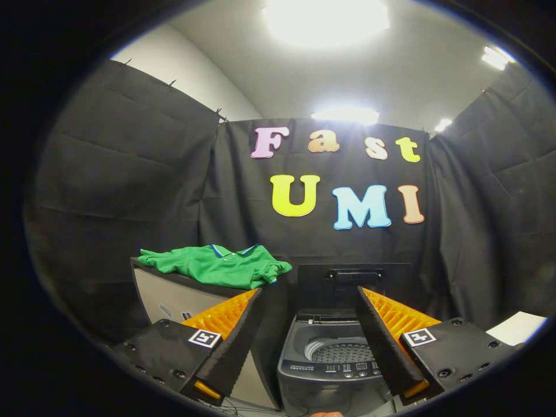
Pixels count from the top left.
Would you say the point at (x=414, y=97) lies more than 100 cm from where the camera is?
Yes.
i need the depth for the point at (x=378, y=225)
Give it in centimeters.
Close to 102.3 cm.
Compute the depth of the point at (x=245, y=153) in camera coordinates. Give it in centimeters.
It's about 129.8 cm away.
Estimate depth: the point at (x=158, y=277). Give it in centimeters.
The depth is 36.5 cm.
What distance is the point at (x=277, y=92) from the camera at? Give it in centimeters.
Roughly 204.7 cm from the viewpoint.
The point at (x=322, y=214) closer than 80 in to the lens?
Yes.
